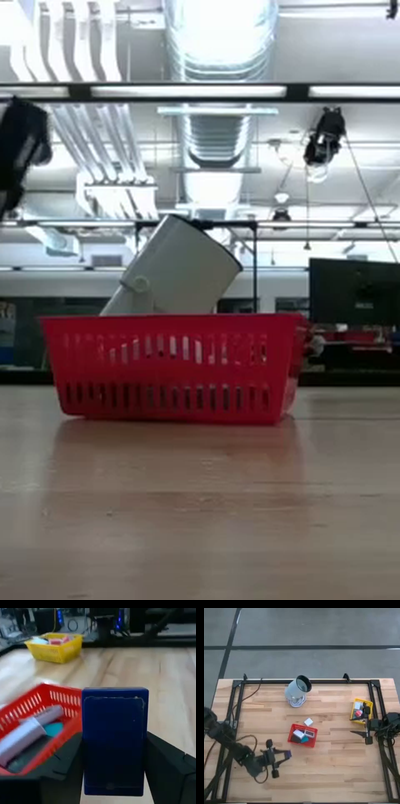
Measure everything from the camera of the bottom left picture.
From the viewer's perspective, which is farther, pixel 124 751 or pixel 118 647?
pixel 118 647

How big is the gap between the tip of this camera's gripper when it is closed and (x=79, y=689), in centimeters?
15.7

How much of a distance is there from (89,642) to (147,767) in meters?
0.577

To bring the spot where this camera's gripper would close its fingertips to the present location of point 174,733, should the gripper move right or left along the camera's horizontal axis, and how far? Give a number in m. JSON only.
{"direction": "right", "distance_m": 0.101}

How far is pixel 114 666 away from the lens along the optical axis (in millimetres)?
470

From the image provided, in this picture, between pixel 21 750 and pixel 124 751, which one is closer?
pixel 124 751

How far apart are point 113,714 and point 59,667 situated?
17.61 inches

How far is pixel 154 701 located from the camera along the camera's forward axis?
0.324 m

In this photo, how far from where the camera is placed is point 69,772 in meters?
0.061

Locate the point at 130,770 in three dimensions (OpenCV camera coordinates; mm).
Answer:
(17, 34, 92)

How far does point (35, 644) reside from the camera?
51.5 centimetres

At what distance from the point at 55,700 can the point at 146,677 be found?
21.9cm

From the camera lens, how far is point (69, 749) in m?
0.079

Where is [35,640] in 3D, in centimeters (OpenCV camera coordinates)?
(-18.8, -19.8, 53.2)

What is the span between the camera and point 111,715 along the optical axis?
8.9 cm

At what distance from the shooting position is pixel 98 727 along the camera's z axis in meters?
0.090

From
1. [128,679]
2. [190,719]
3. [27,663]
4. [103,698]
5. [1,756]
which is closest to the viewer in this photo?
[103,698]

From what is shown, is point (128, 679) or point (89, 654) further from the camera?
point (89, 654)

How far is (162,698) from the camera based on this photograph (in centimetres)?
33.1

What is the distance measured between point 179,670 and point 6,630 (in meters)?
4.924

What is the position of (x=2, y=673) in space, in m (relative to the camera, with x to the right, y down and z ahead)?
(-0.272, -0.092, 0.501)

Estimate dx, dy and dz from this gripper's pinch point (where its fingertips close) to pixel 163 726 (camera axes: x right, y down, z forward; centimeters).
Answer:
(8.9, 1.1, 16.0)

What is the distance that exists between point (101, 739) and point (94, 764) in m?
0.014

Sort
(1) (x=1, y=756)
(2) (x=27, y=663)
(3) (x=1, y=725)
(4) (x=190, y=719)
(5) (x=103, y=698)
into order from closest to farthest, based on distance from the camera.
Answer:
(5) (x=103, y=698)
(1) (x=1, y=756)
(3) (x=1, y=725)
(4) (x=190, y=719)
(2) (x=27, y=663)

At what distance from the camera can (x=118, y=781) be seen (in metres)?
0.094

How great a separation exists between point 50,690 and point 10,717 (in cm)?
7.3

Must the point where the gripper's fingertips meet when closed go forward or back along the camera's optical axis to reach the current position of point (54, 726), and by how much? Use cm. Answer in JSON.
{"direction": "forward", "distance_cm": 14.9}
